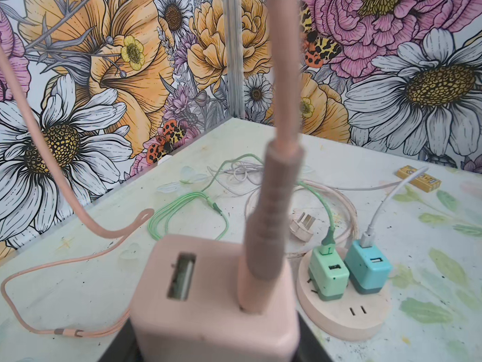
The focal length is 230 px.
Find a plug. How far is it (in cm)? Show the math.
Position in the image: (367, 262)
Opposite edges: (356, 290), (375, 245)
Size in the image = √((375 − 356)² + (290 − 245)²) = 49 px
Physical size ≈ 5.4 cm
Depth = focal length × physical size ÷ size in the image = 230 × 5.4 ÷ 49 = 25.3 cm
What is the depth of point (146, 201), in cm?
49.3
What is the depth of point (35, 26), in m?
0.385
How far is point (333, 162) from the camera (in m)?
0.526
